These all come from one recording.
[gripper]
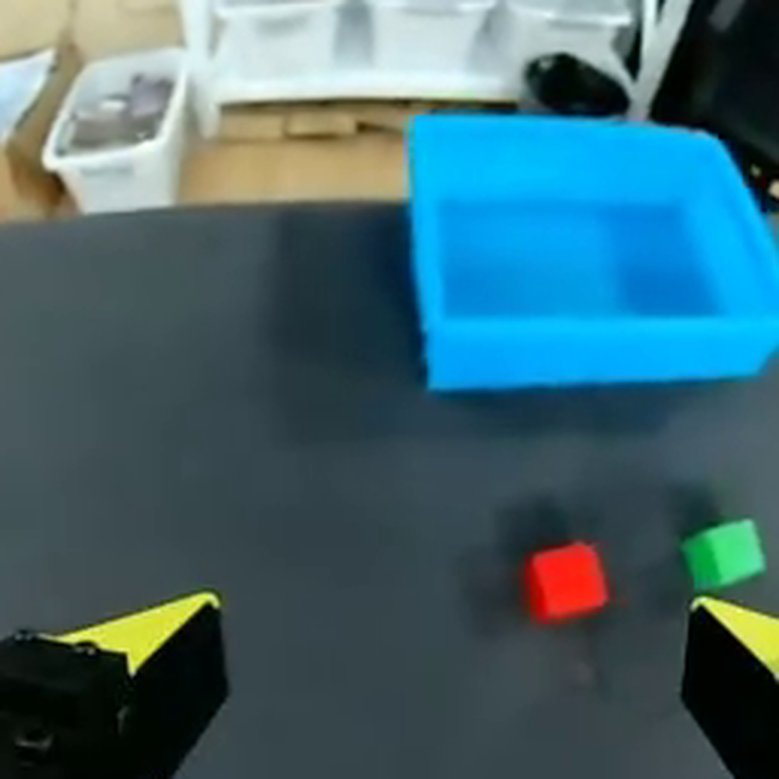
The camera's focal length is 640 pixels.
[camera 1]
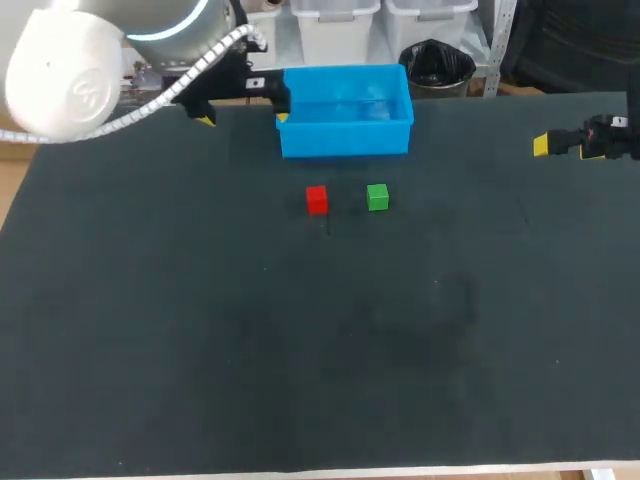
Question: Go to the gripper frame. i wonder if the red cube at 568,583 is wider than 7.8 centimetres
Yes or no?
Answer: no

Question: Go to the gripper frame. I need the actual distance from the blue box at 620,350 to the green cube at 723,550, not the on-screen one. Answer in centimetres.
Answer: 12.3 centimetres

